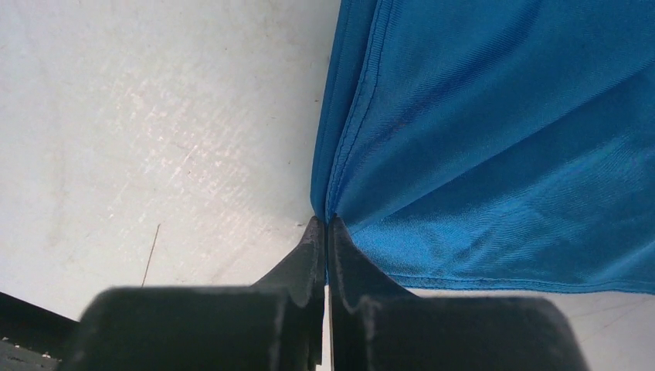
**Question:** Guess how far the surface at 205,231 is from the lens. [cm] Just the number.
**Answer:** 15

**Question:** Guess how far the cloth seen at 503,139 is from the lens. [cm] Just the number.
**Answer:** 14

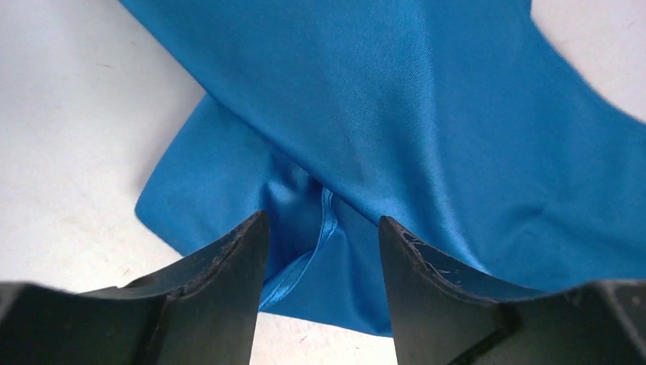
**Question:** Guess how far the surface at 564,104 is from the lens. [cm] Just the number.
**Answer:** 18

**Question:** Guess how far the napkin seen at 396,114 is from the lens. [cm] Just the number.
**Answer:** 17

